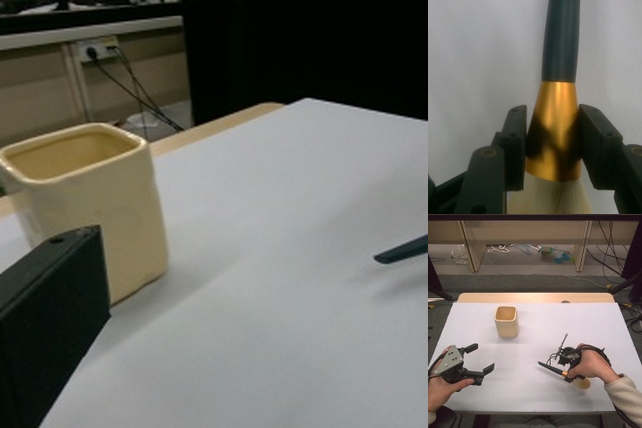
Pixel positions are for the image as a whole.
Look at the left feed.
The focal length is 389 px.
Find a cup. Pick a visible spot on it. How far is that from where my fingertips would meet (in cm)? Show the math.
Where the fingertips would meet: at (286, 239), depth ≈ 11.4 cm
Cup: at (89, 200), depth ≈ 22.8 cm
Ahead = object depth - fingertip depth = 22.8 - 11.4 = 11.4 cm
Right of the fingertips ≈ -10.6 cm
Down from the fingertips ≈ -1.5 cm
Distance = √(ahead² + right² + down²) = √(11.4² + (-10.6)² + (-1.5)²) = 15.6 cm
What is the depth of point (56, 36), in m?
1.387
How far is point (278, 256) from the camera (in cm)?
32.5
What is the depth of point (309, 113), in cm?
65.5
